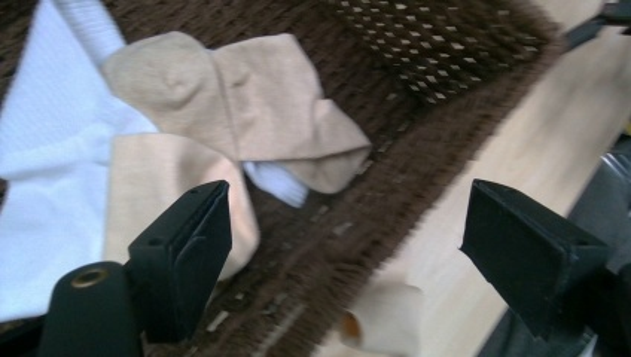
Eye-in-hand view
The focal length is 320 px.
In the sentence 'the beige sock near (232, 97) is ___ than the white sock near (270, 176)', which word makes the sentence true, bigger or smaller?
bigger

If the screen darkens row by row starting at the top, which of the white sock near (270, 176) or the beige sock near (232, 97) goes dark first?
the beige sock

